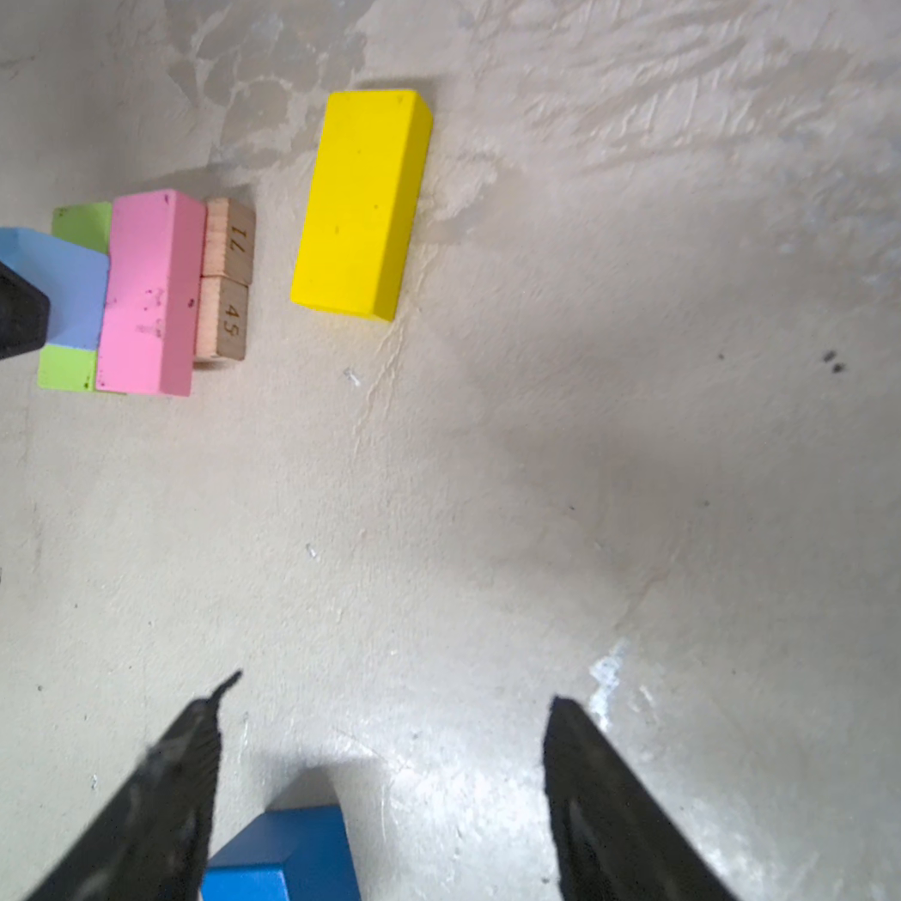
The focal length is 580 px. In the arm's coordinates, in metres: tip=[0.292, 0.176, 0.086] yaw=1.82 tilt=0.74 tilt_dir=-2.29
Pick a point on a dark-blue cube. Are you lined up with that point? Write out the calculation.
Dark-blue cube: at (280, 880)
Spot straight below the gripper: (497, 637)
Gap right in the image ≈ -0.050 m
Gap up in the image ≈ -0.056 m
Image right, in the arm's axes = (cos(yaw), sin(yaw)) = (cos(1.82), sin(1.82)) = (-0.247, 0.969)
Image up, in the arm's axes = (-sin(yaw), cos(yaw)) = (-0.969, -0.247)
Move = gap right · image right + gap up · image up = -0.050 · (-0.247, 0.969) + (-0.056) · (-0.969, -0.247) = (0.067, -0.035) m
New position = tip + move = (0.292, 0.176) + (0.067, -0.035) = (0.359, 0.141) m
Distance to move = √(0.067² + (-0.035)²) = 0.076 m
Lined up (within 0.02 m)? 0.076 ≥ 0.02, so no
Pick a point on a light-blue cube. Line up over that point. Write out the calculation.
Light-blue cube: at (57, 264)
Spot straight below the gripper: (497, 637)
Gap right in the image ≈ -0.120 m
Gap up in the image ≈ 0.102 m
Image right, in the arm's axes = (cos(yaw), sin(yaw)) = (cos(1.82), sin(1.82)) = (-0.247, 0.969)
Image up, in the arm's axes = (-sin(yaw), cos(yaw)) = (-0.969, -0.247)
Move = gap right · image right + gap up · image up = -0.120 · (-0.247, 0.969) + 0.102 · (-0.969, -0.247) = (-0.069, -0.141) m
New position = tip + move = (0.292, 0.176) + (-0.069, -0.141) = (0.223, 0.035) m
Distance to move = √((-0.069)² + (-0.141)²) = 0.157 m
Lined up before moving (within 0.02 m)? 0.157 ≥ 0.02, so no
